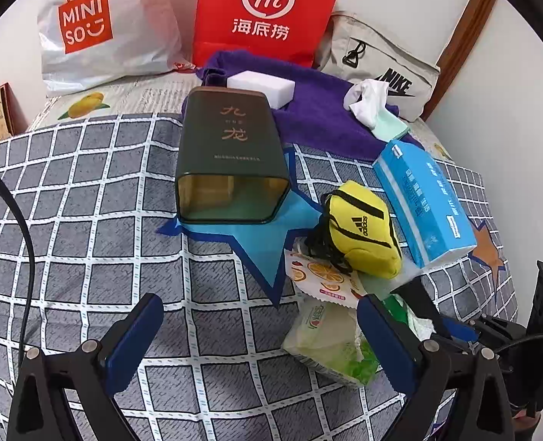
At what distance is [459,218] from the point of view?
0.208 m

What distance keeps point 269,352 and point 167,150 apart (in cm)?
20.6

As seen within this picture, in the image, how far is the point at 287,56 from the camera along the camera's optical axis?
0.357 meters

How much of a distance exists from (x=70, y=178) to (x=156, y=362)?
0.634ft

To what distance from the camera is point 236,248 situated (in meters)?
0.187

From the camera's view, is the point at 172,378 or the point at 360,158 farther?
the point at 360,158

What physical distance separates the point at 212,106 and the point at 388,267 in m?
0.198

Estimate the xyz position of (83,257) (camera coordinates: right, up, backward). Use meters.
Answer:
(-0.149, -0.028, -0.142)

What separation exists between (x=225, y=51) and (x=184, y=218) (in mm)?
333

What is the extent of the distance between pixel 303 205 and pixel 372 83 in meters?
0.284

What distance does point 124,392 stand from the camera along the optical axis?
10.1 centimetres

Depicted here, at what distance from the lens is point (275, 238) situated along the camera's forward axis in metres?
0.200

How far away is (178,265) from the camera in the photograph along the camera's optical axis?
0.160 metres

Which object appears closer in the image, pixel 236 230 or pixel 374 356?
pixel 374 356

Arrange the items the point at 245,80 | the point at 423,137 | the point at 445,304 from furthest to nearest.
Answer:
the point at 423,137
the point at 245,80
the point at 445,304

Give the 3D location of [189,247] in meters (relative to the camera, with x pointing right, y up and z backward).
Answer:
(-0.064, -0.021, -0.175)

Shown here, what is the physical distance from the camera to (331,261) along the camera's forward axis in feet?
0.571

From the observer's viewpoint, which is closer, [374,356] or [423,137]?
[374,356]

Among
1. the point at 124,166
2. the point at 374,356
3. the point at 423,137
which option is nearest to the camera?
the point at 374,356

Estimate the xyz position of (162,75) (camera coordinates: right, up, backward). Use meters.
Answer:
(-0.180, 0.247, -0.310)

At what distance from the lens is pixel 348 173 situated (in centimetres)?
27.9

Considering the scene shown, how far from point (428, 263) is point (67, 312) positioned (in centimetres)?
33.4

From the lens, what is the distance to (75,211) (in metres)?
0.157
